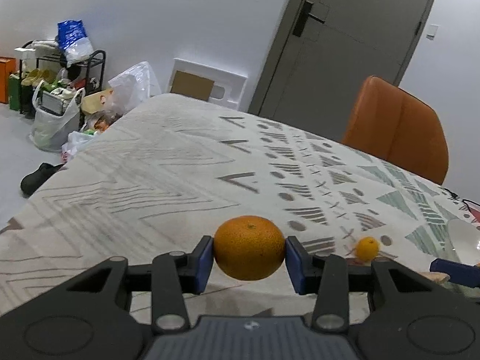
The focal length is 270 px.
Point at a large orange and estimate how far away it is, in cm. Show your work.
Location: (248, 244)
Edges: (249, 215), (249, 280)
Size in pixels = 280 - 215 = 65 px
Actual size ≈ 3.5 cm
Distance from the camera = focal length × actual size / size in pixels = 270 × 3.5 / 65 = 14.5 cm
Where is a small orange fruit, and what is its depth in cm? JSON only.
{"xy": [368, 247], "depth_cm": 25.0}
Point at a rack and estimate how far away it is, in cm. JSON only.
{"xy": [97, 57], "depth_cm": 144.3}
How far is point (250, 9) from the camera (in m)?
1.39
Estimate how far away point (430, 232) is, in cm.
35.1
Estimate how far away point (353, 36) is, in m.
1.47
